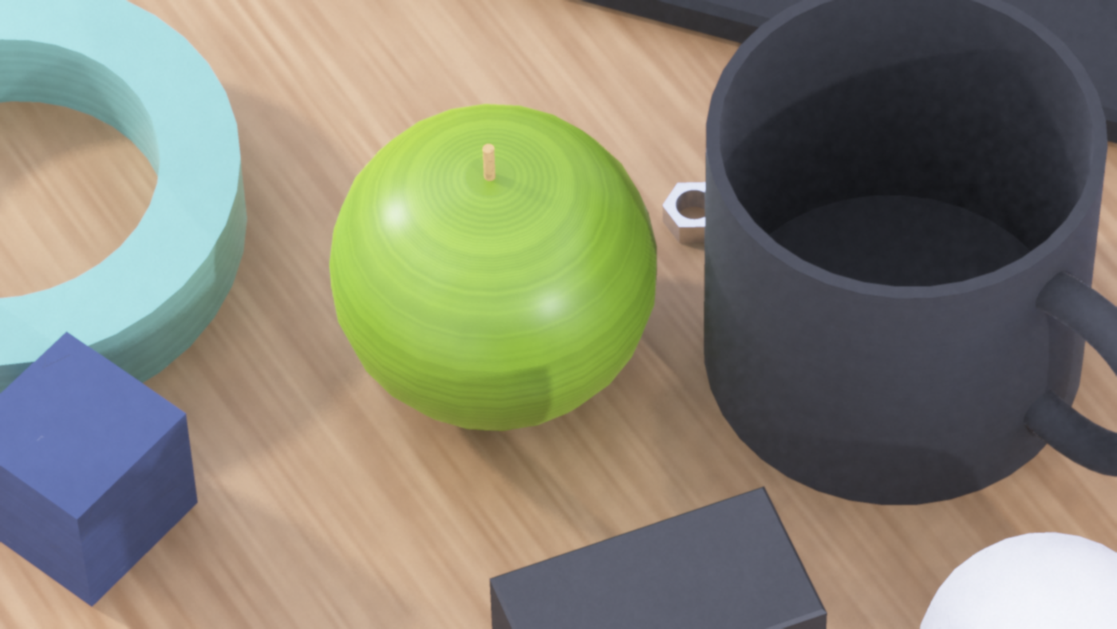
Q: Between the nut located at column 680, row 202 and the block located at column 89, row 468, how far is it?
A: 16.6 centimetres
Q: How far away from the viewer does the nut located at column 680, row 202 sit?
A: 122.0 centimetres
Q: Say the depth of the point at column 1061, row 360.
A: 115.8 centimetres
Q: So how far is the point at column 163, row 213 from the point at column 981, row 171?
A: 19.0 centimetres
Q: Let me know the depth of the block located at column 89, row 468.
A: 113.9 centimetres
